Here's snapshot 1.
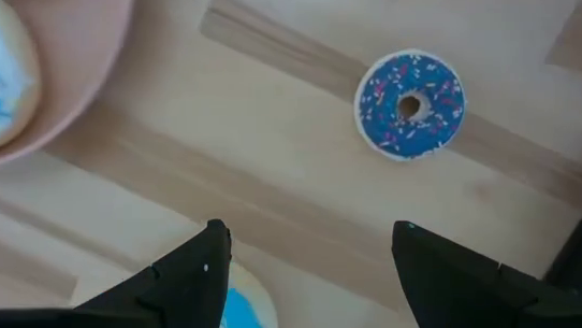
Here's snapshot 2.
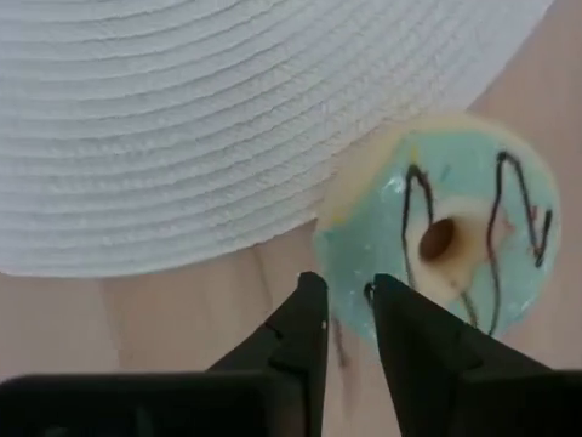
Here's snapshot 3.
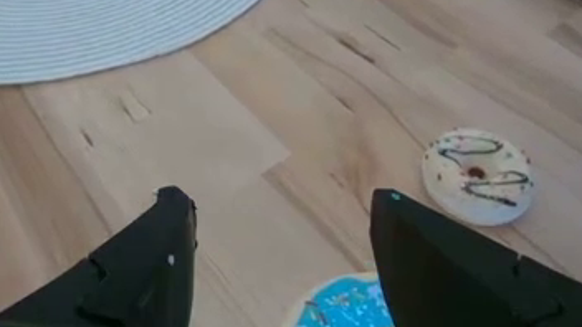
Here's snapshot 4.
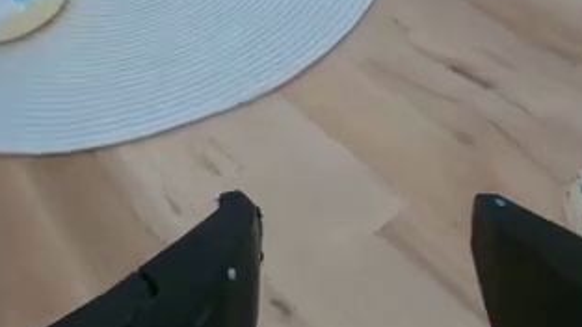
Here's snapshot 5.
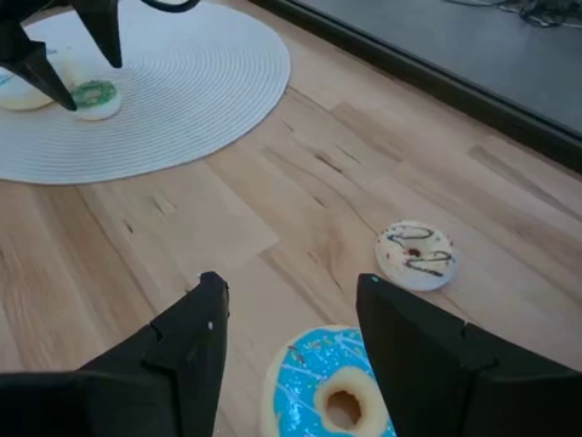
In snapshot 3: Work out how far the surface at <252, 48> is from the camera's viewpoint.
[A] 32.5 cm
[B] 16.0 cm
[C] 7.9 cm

A

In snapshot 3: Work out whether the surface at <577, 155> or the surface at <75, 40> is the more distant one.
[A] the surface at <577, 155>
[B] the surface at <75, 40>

B

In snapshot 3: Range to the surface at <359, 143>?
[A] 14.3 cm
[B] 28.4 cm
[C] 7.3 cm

B

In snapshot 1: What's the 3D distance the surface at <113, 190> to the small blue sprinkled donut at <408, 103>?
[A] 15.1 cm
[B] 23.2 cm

A

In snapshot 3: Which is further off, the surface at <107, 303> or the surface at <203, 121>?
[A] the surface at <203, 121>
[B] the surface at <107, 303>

A

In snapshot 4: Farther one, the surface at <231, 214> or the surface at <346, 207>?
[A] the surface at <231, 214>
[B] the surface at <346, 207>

B

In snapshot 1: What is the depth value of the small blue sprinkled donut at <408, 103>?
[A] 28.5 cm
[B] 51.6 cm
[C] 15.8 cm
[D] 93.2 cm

C

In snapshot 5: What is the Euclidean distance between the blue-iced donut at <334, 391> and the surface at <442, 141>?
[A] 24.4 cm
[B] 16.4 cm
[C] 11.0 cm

A

